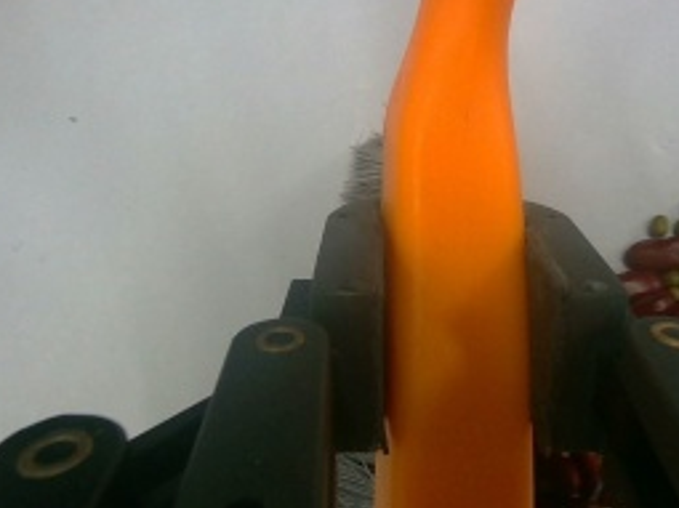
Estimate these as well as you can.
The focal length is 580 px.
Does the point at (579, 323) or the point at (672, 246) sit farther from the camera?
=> the point at (672, 246)
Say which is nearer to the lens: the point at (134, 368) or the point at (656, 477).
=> the point at (656, 477)
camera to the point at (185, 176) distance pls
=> 7.1 in
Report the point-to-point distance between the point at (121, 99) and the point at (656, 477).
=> 7.3 in
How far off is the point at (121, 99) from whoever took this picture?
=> 7.6 in
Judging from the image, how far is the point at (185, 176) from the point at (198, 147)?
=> 0.4 in
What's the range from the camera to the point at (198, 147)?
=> 7.1 in
